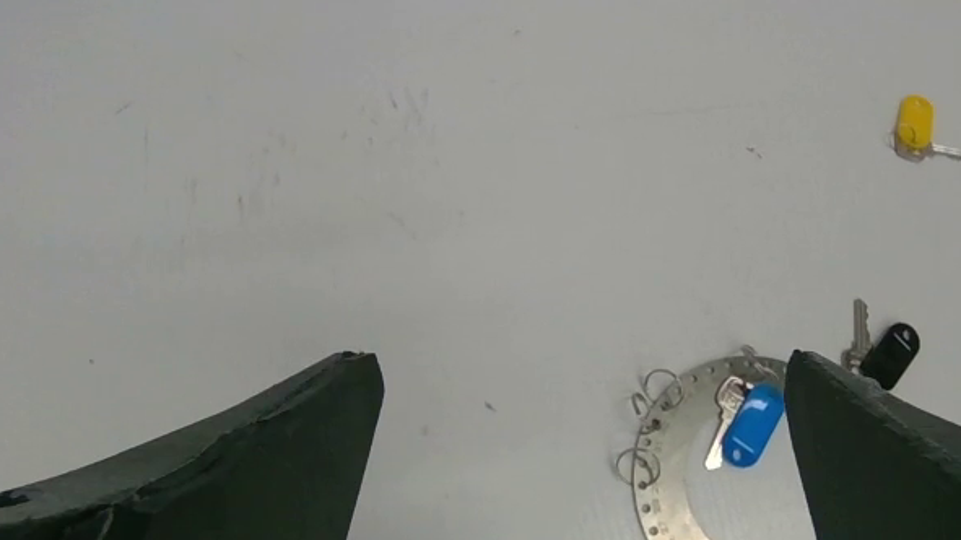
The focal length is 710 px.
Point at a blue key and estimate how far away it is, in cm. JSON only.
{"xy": [760, 412], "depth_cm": 37.6}
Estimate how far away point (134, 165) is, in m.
0.414
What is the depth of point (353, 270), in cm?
39.7
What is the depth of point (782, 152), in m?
0.449
